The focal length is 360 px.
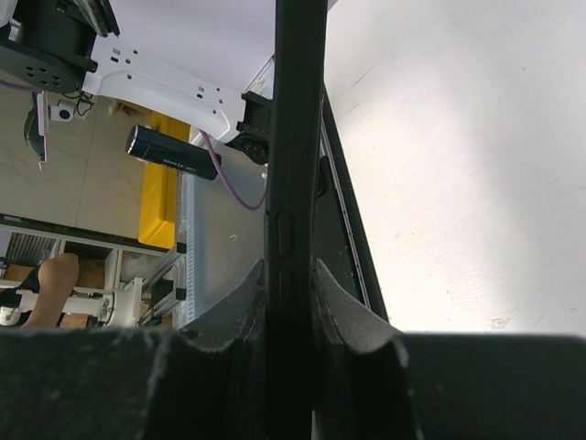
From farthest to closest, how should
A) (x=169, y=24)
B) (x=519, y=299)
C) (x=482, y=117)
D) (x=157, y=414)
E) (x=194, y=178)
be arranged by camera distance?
(x=194, y=178), (x=169, y=24), (x=482, y=117), (x=519, y=299), (x=157, y=414)

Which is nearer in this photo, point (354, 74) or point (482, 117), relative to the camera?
point (482, 117)

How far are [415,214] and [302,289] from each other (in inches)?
13.98

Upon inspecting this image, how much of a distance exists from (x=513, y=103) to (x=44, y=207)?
8.925 ft

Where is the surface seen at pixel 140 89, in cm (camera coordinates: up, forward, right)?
(16.5, 43.8, -19.0)

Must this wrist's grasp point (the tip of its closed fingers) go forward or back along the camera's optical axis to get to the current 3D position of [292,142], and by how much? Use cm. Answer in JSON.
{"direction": "back", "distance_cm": 6.3}

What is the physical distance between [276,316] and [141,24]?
769 mm

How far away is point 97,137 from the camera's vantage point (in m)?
2.694

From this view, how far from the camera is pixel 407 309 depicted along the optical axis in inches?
15.54

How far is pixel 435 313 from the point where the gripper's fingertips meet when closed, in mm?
276

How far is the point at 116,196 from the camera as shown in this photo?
8.663 feet

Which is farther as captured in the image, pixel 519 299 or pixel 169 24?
pixel 169 24

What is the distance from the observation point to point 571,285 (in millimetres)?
286

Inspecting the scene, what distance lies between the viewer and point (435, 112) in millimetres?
427

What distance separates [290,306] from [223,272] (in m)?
0.667

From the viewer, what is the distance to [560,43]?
0.336 metres

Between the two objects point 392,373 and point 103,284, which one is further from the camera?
point 103,284

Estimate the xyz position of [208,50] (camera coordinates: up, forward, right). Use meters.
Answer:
(0.365, 0.753, -0.183)

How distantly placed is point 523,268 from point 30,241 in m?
2.803

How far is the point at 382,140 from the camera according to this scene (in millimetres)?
483

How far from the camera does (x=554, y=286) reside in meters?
0.295

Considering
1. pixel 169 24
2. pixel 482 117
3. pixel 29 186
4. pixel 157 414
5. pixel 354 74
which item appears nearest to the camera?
pixel 157 414

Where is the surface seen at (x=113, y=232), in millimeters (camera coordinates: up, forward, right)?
(-69, 2549, -1304)

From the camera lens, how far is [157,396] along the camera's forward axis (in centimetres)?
3.0

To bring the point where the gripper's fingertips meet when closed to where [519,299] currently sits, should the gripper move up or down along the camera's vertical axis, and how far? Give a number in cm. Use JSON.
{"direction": "down", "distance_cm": 5.0}

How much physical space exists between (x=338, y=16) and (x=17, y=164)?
2527 millimetres

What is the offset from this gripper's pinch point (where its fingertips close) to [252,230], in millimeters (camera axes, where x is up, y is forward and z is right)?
(3, 537, -79)
